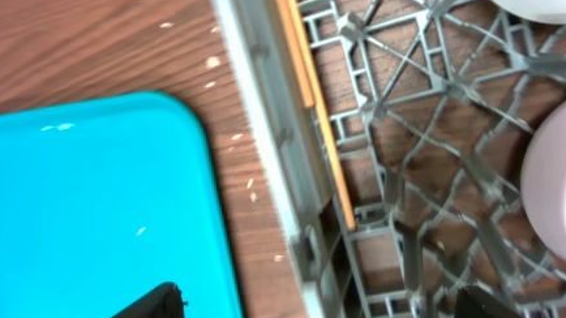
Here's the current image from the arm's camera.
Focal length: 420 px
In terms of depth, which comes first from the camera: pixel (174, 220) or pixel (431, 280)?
Pixel (431, 280)

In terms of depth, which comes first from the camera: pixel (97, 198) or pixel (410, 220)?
Pixel (410, 220)

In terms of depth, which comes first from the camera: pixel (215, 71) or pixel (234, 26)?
Pixel (234, 26)

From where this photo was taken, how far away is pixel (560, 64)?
9.8 in

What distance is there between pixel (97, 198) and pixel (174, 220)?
3.0 in

